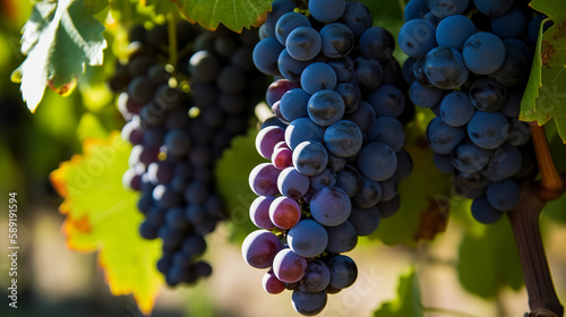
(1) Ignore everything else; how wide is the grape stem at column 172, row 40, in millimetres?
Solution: 3
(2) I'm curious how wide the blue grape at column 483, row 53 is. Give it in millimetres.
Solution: 16
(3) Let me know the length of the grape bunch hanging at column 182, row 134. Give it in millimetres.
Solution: 136
